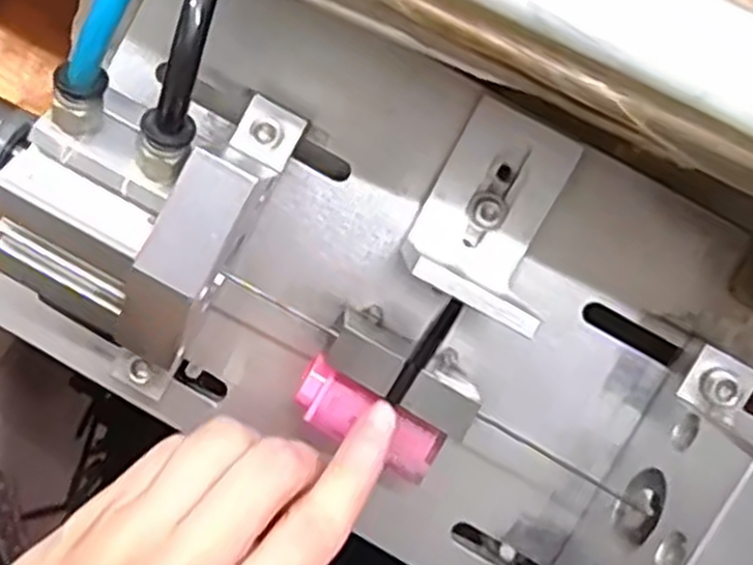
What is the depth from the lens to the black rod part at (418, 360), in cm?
25.5
